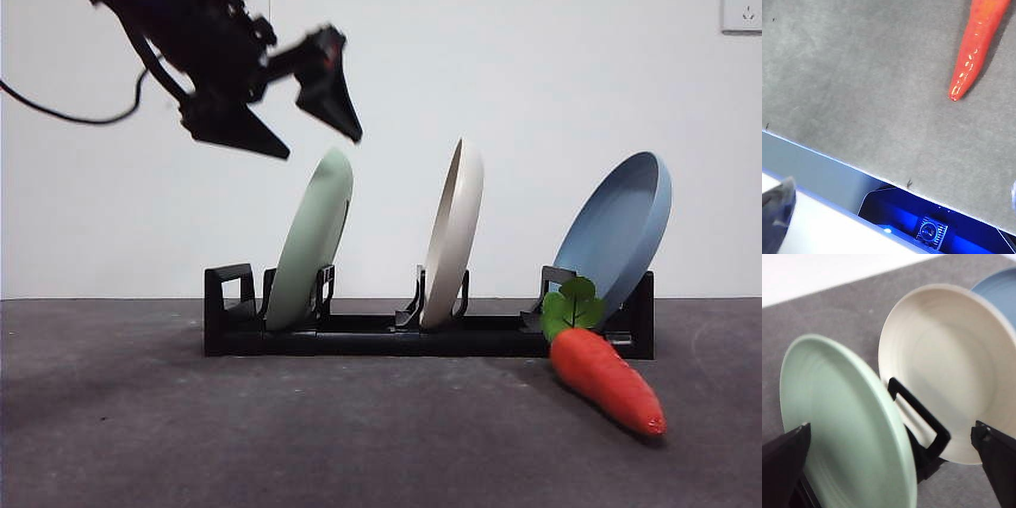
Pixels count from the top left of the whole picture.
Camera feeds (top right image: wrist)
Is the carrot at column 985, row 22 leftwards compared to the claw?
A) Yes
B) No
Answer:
B) No
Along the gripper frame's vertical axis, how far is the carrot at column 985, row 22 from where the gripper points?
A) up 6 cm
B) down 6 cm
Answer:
A) up 6 cm
